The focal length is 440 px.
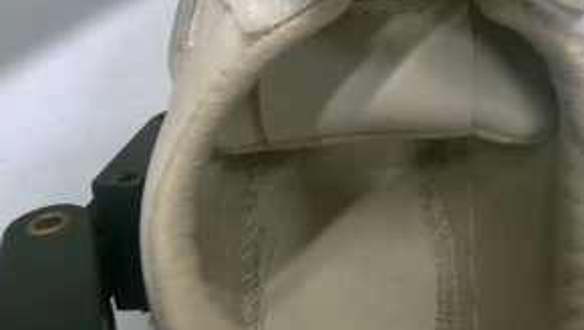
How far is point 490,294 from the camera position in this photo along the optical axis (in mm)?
82

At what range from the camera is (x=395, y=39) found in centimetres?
6.8

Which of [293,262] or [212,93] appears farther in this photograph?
[293,262]

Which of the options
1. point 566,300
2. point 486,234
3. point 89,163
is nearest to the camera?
point 566,300

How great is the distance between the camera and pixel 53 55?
123mm

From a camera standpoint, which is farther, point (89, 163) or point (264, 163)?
point (89, 163)

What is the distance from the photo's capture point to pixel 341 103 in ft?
0.23

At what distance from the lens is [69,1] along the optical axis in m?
0.13

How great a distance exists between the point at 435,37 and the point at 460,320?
0.06 m

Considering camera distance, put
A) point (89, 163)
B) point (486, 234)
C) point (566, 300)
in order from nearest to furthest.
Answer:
1. point (566, 300)
2. point (486, 234)
3. point (89, 163)

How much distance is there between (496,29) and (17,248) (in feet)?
0.26

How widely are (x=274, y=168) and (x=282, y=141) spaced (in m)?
0.02

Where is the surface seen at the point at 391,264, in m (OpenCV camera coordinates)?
(0.021, 0.021, 0.093)

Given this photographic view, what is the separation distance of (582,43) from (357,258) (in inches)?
2.26

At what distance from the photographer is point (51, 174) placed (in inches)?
4.50

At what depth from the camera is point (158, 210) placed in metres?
0.07

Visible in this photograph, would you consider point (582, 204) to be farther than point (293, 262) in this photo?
No

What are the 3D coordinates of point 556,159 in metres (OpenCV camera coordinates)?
(0.043, -0.001, 0.068)

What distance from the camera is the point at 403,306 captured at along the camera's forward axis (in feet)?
0.30

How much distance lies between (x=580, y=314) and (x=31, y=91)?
13.3 cm

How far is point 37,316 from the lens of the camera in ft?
0.18

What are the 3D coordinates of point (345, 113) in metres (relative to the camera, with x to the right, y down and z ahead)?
(0.009, -0.009, 0.072)
